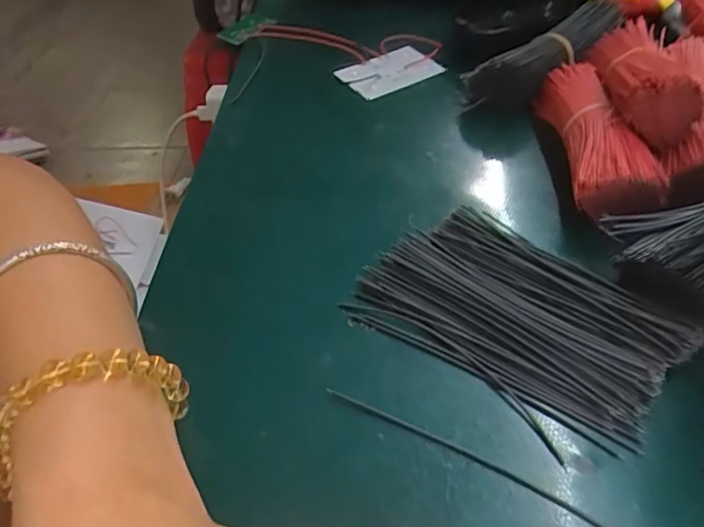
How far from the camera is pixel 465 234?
0.261 metres

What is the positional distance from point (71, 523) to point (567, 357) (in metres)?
0.178

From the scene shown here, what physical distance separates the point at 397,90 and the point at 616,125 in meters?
0.158

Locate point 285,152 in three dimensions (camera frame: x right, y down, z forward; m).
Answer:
(-0.039, -0.065, 0.314)

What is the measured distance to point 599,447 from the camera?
19.4 centimetres

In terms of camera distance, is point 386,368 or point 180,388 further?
point 386,368

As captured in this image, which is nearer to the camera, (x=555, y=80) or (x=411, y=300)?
(x=411, y=300)

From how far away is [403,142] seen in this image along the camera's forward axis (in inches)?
13.21

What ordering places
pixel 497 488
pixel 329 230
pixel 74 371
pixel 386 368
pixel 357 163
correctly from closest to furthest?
pixel 74 371 < pixel 497 488 < pixel 386 368 < pixel 329 230 < pixel 357 163

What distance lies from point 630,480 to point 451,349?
78 mm

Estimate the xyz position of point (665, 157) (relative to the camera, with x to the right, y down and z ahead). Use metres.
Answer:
(0.163, -0.055, 0.281)

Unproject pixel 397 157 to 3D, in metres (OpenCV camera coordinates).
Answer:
(0.027, -0.064, 0.328)

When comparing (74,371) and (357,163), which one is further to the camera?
(357,163)

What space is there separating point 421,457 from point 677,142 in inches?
8.35

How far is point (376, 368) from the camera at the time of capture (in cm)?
22.0

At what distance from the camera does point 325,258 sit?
269 mm

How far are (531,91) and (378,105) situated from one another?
0.101 m

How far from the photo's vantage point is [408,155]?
12.89 inches

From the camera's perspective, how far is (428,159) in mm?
324

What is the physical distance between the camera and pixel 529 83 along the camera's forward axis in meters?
0.345

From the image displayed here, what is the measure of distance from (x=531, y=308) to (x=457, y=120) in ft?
0.553

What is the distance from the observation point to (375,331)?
0.769 ft

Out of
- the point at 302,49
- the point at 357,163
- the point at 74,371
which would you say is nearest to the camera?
the point at 74,371
